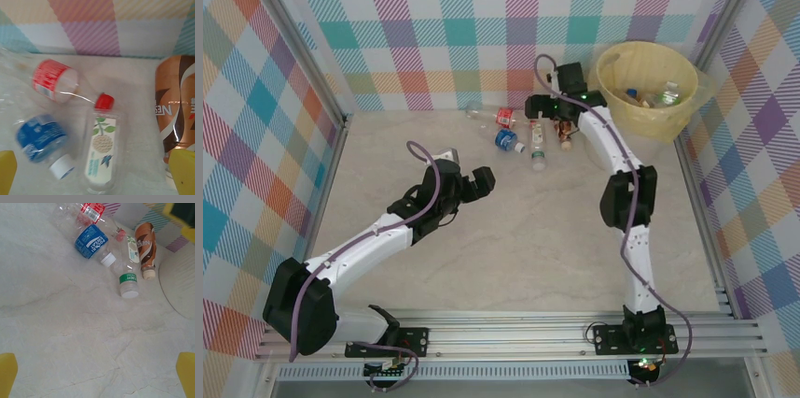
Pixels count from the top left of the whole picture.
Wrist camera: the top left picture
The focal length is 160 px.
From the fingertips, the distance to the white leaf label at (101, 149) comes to 0.104 meters.
